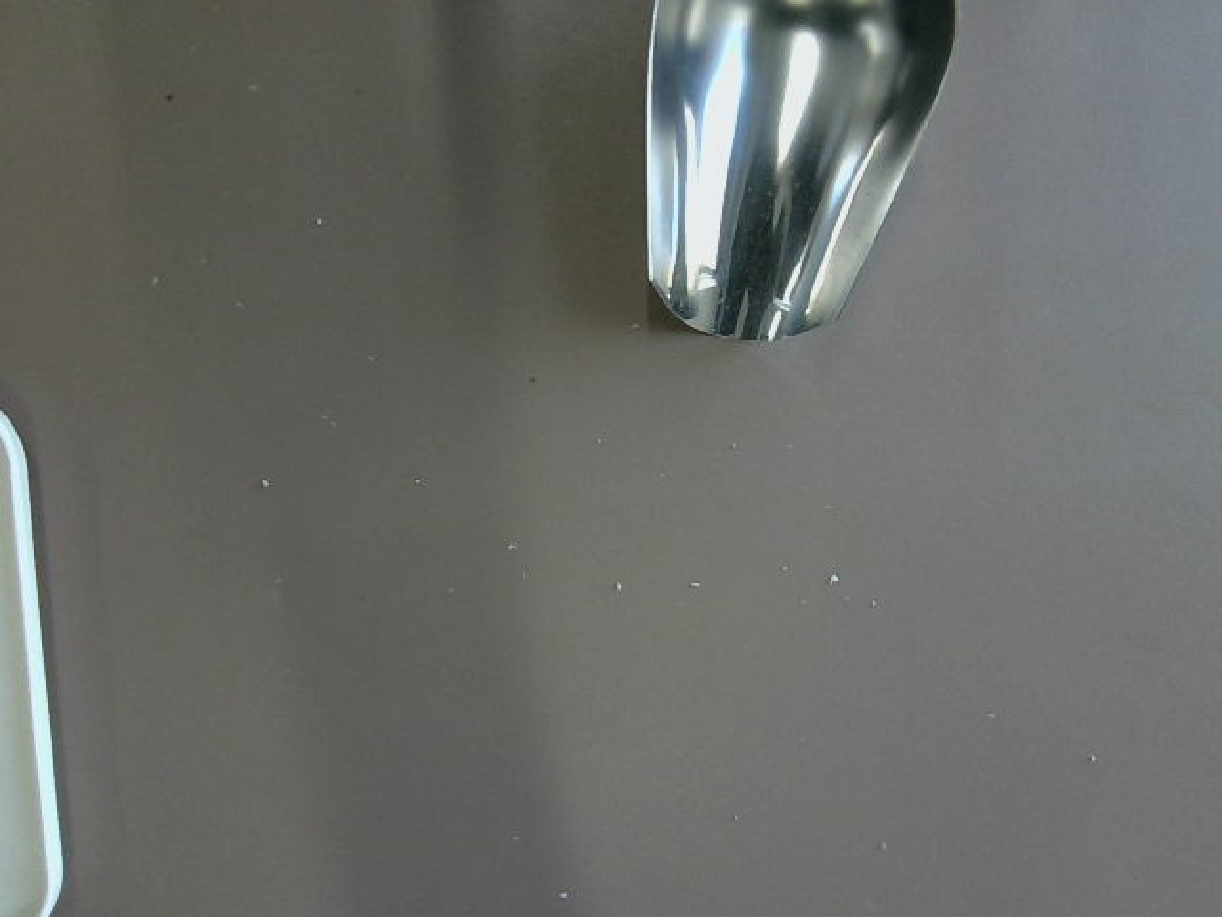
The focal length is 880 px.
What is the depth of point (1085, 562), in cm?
33.5
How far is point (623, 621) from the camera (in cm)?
33.7
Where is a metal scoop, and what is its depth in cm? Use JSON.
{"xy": [793, 155], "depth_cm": 30.4}
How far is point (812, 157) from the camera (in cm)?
30.4
